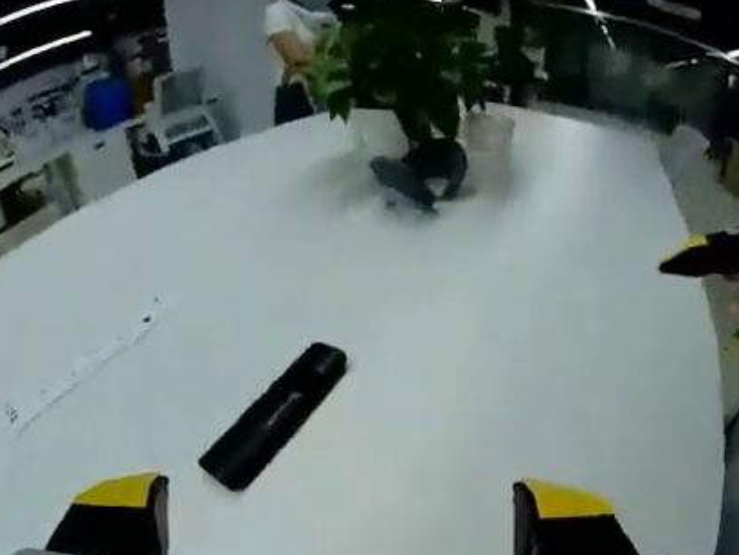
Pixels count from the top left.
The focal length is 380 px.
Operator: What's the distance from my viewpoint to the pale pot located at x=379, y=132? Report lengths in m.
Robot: Roughly 0.633 m from the viewpoint.
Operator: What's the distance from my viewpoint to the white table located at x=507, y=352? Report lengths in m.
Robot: Roughly 0.331 m from the viewpoint.
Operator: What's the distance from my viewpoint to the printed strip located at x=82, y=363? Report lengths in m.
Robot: Roughly 0.321 m from the viewpoint.
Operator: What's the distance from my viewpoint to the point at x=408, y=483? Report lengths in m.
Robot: Roughly 0.233 m from the viewpoint.
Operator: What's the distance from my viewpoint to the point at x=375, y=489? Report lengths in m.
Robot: Roughly 0.230 m from the viewpoint.
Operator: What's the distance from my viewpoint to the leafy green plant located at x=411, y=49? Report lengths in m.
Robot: Roughly 0.521 m from the viewpoint.
